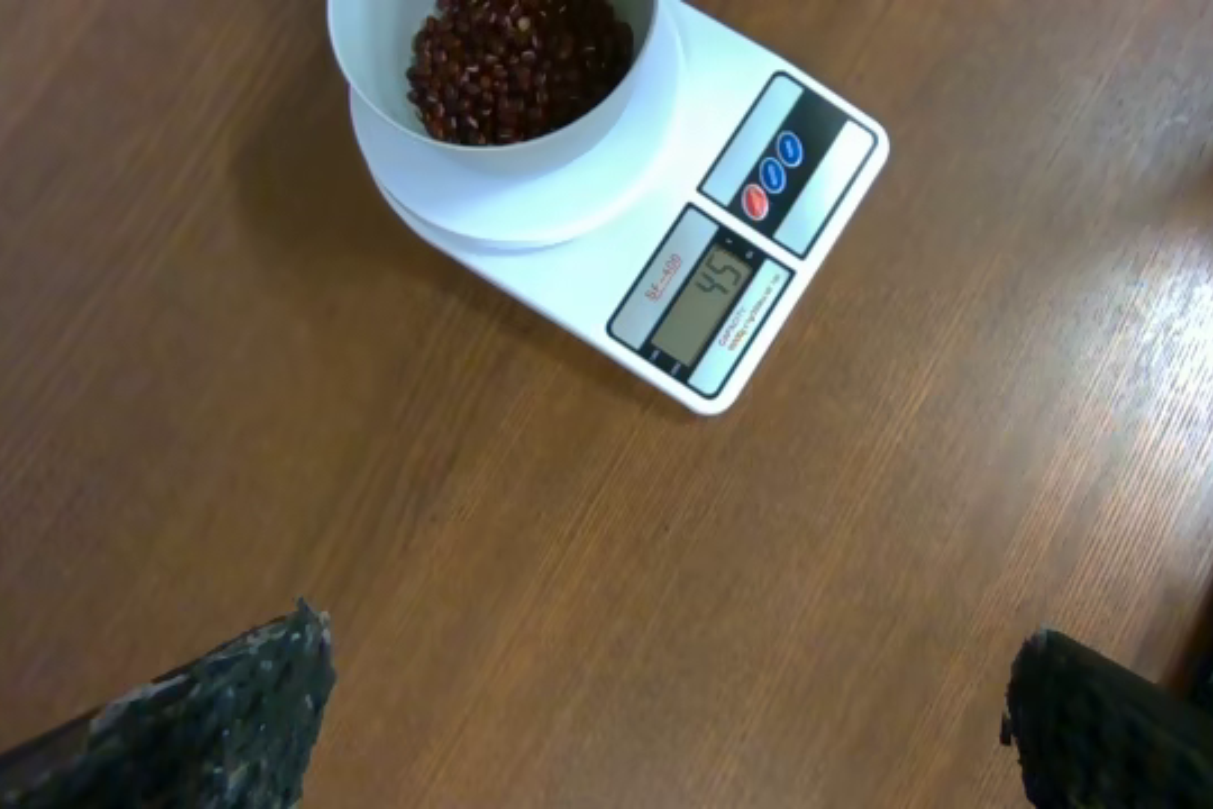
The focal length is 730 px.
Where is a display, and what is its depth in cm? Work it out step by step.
Position in the image: (722, 273)
Edge pixels: (669, 355), (734, 255)
Apparent size = sqrt((734 - 669)^2 + (355 - 255)^2) = 119 px
True size: about 5.2 cm
Depth = focal length * true size / apparent size = 730 * 5.2 / 119 = 31.9 cm
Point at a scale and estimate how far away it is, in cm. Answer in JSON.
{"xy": [659, 243], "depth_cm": 31.3}
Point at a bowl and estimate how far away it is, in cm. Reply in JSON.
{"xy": [382, 59], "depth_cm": 28.3}
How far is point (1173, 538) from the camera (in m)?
0.314
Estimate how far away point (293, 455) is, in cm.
32.6
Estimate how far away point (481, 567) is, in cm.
31.7
